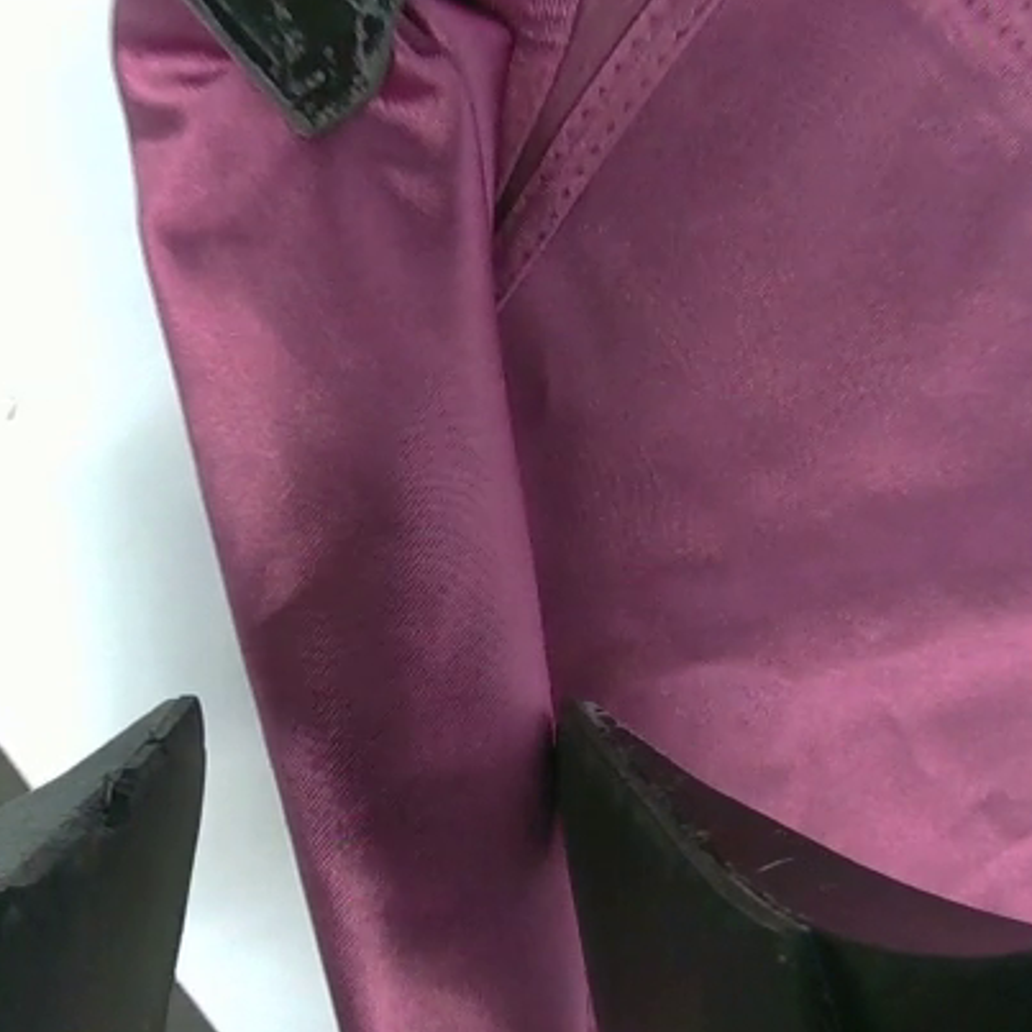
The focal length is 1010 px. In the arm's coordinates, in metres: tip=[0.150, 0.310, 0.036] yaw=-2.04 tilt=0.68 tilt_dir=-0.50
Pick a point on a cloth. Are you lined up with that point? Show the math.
Cloth: at (700, 367)
Where the gripper would land if lowered straight down: (370, 713)
Error right in the picture ≈ 0.055 m
Error up in the picture ≈ 0.050 m
Picture right, in the arm's axes = (cos(yaw), sin(yaw)) = (cos(-2.04), sin(-2.04)) = (-0.452, -0.892)
Picture up, in the arm's axes = (-sin(yaw), cos(yaw)) = (0.892, -0.452)
Move = error right × picture right + error up × picture up = 0.055 × (-0.452, -0.892) + 0.050 × (0.892, -0.452) = (0.020, -0.072) m
New position = tip + move = (0.150, 0.310) + (0.020, -0.072) = (0.170, 0.238) m
Distance to move = √(0.020² + (-0.072)²) = 0.075 m
Lined up (within 0.02 m)? 0.075 ≥ 0.02, so no
